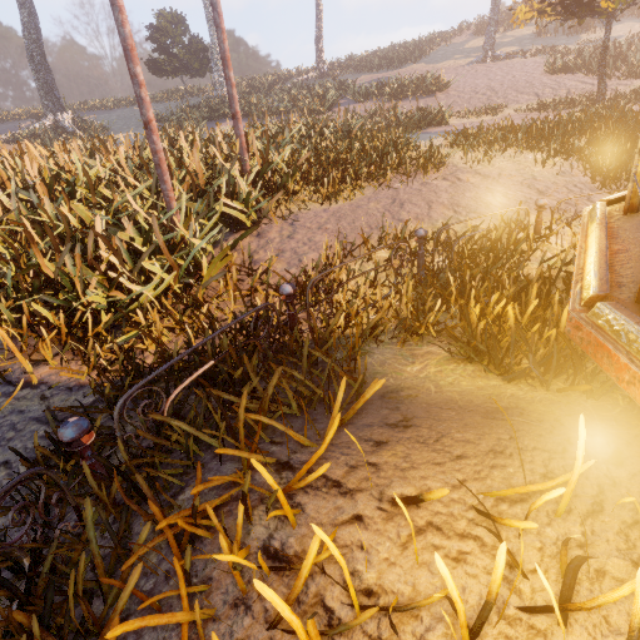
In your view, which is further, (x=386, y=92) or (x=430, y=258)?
(x=386, y=92)

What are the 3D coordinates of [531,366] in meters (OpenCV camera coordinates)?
(1.38, 0.30, 2.62)

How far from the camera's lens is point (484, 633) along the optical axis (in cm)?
126

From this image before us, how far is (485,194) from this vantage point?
21.5 ft

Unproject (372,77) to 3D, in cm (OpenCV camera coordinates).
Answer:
(422, -1954, 3131)

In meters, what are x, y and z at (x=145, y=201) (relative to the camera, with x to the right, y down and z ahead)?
(-3.25, -2.24, 7.43)

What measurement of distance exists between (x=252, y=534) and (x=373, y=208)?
18.2 feet

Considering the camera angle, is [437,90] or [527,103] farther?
[437,90]

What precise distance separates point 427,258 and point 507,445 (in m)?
3.87

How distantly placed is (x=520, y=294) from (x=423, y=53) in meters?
37.9

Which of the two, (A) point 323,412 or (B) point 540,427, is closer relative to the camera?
(B) point 540,427

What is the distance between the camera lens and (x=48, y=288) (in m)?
5.18

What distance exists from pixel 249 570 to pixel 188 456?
40.1 inches

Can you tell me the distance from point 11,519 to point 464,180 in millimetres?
7623

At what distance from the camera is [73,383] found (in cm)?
425

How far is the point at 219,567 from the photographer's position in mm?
1674

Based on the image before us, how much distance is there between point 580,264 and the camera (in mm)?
2485

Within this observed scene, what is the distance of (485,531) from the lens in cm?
153

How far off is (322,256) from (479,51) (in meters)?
34.9

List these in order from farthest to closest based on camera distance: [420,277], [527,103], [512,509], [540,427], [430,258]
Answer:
[527,103] → [430,258] → [420,277] → [540,427] → [512,509]

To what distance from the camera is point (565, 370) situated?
105 inches

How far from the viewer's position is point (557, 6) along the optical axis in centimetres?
1301

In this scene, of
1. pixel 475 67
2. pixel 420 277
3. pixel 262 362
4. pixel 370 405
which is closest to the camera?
pixel 370 405
